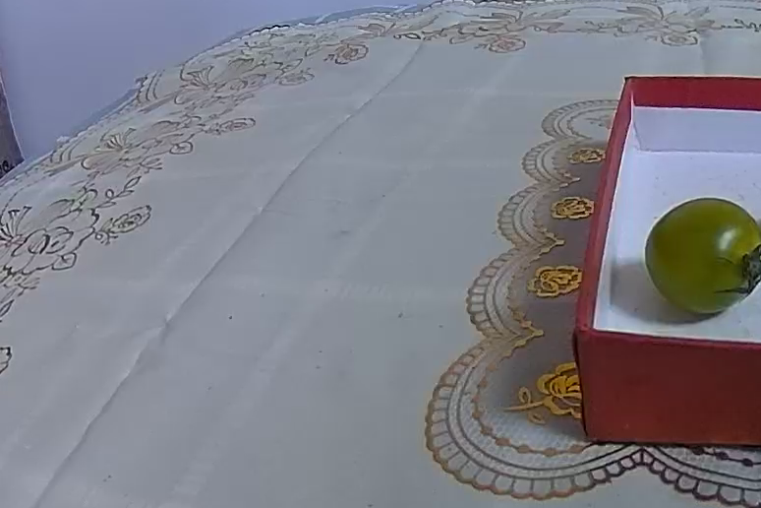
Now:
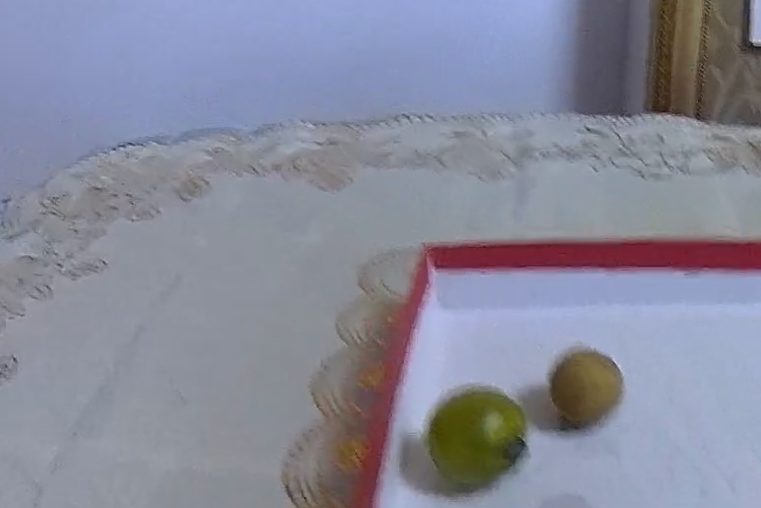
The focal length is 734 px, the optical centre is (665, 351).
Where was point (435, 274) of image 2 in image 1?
[635, 110]
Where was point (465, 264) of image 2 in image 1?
[669, 101]
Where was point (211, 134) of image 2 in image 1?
[365, 12]
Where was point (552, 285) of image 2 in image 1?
out of view
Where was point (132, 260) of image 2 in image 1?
[284, 116]
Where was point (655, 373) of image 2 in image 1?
out of view
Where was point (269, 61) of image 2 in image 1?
out of view
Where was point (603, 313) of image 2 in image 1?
out of view
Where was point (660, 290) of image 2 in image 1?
out of view
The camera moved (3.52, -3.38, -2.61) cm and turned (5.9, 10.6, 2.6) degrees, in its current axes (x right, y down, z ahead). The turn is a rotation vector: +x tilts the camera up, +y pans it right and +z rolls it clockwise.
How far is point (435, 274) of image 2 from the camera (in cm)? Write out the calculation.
In image 1: (635, 110)
Lens distortion: too large to triangulate
Estimated depth ≈ 33.0 cm
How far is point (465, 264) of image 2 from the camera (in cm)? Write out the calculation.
In image 1: (669, 101)
Lens distortion: too large to triangulate
Estimated depth ≈ 33.1 cm
